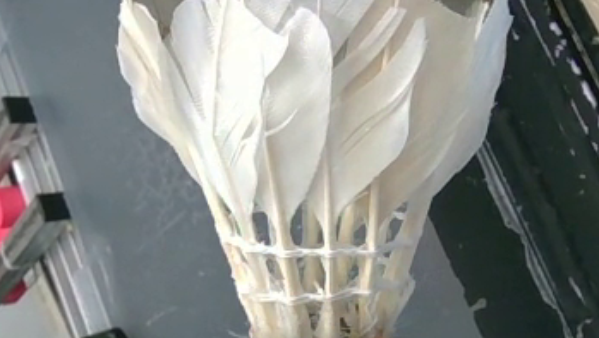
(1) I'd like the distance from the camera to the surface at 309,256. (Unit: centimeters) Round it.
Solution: Maybe 12 centimeters.
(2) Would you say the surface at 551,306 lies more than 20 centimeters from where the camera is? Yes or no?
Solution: yes
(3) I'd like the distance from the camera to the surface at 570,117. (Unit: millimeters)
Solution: Roughly 356 millimeters.
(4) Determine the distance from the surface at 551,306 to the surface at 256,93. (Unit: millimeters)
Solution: My estimate is 295 millimeters.
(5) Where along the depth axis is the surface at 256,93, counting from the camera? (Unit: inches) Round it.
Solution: Maybe 4 inches.
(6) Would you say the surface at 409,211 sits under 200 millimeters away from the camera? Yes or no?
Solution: yes
